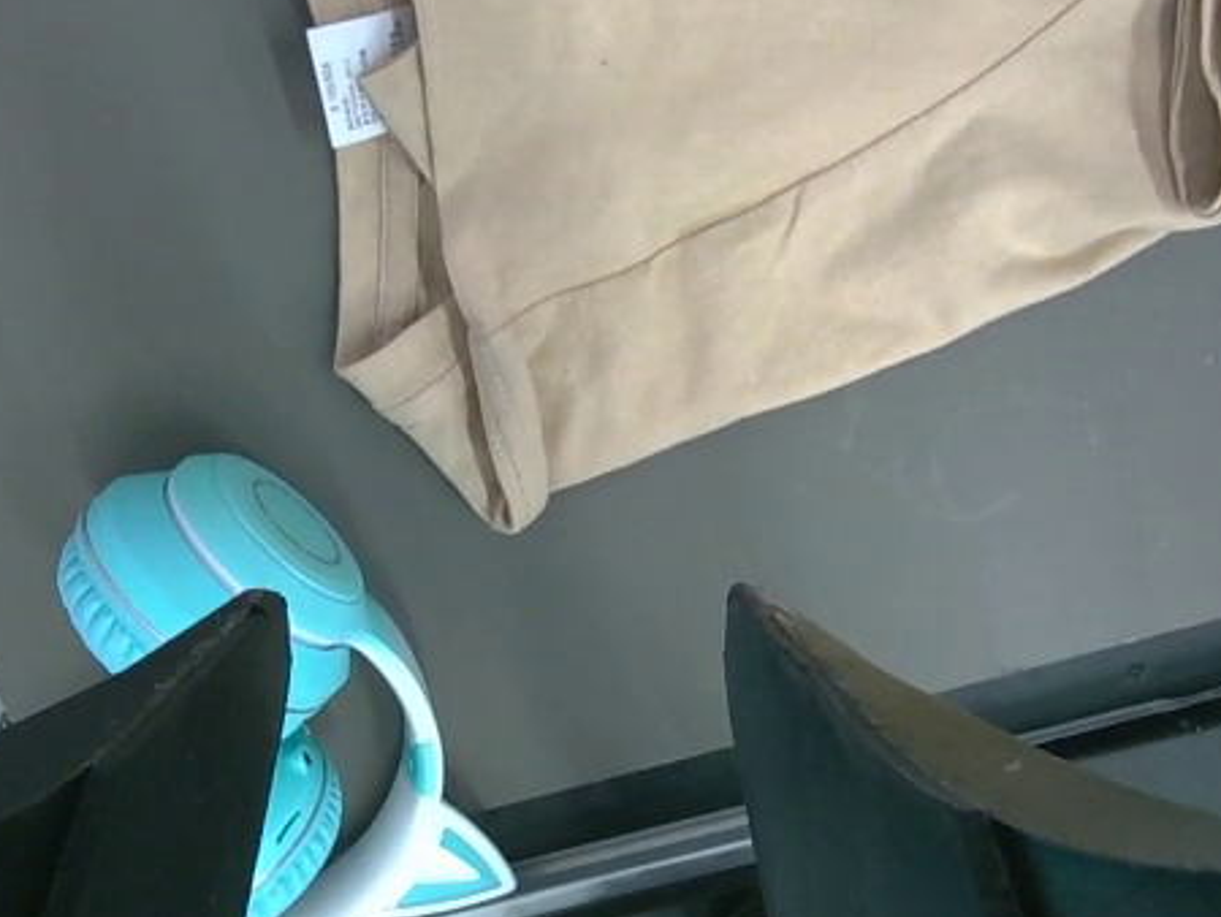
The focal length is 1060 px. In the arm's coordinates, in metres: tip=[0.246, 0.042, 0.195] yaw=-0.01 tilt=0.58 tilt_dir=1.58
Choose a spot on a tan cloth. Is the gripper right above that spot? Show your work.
Tan cloth: at (755, 109)
Going straight down, the gripper lands at: (512, 388)
Offset right in the picture ≈ 0.066 m
Offset up in the picture ≈ 0.076 m
Picture right, in the arm's axes = (cos(yaw), sin(yaw)) = (cos(-0.01), sin(-0.01)) = (1.000, -0.010)
Picture up, in the arm's axes = (-sin(yaw), cos(yaw)) = (0.010, 1.000)
Move = offset right · picture right + offset up · picture up = 0.066 · (1.000, -0.010) + 0.076 · (0.010, 1.000) = (0.067, 0.075) m
Target = tip + move = (0.246, 0.042) + (0.067, 0.075) = (0.313, 0.117) m
Distance to move = √(0.067² + 0.075²) = 0.101 m
Lined up (within 0.02 m)? 0.101 ≥ 0.02, so no
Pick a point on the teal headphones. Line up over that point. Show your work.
Teal headphones: at (164, 546)
Going straight down, the gripper lands at: (512, 388)
Offset right in the picture ≈ -0.088 m
Offset up in the picture ≈ -0.032 m
Picture right, in the arm's axes = (cos(yaw), sin(yaw)) = (cos(-0.01), sin(-0.01)) = (1.000, -0.010)
Picture up, in the arm's axes = (-sin(yaw), cos(yaw)) = (0.010, 1.000)
Move = offset right · picture right + offset up · picture up = -0.088 · (1.000, -0.010) + (-0.032) · (0.010, 1.000) = (-0.088, -0.031) m
Target = tip + move = (0.246, 0.042) + (-0.088, -0.031) = (0.158, 0.011) m
Distance to move = √((-0.088)² + (-0.031)²) = 0.093 m
Lined up already (within 0.02 m)? 0.093 ≥ 0.02, so no
